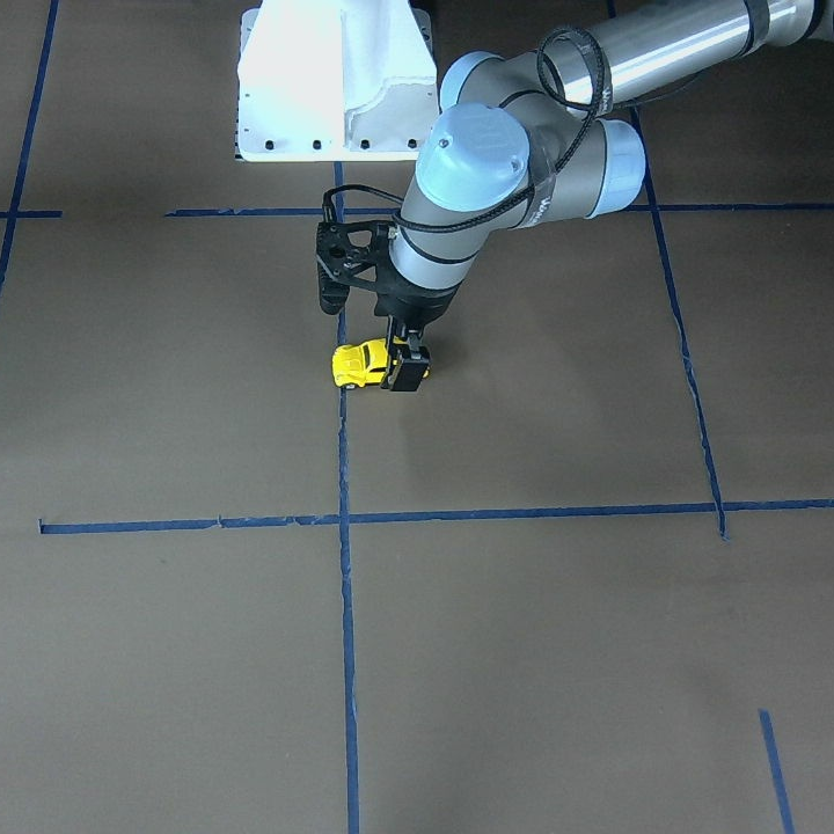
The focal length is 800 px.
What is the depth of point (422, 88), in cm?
106.5
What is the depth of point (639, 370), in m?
0.922
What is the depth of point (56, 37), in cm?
109.0
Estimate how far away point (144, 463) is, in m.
0.849
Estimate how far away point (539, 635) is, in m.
0.794
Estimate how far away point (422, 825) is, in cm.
72.1
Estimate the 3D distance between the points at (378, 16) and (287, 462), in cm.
54.1
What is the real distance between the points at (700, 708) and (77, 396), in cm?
71.9
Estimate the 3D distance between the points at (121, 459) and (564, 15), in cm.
87.5
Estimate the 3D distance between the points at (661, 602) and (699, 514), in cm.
10.8
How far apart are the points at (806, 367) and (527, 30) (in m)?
0.606
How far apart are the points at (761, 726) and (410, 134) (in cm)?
78.5
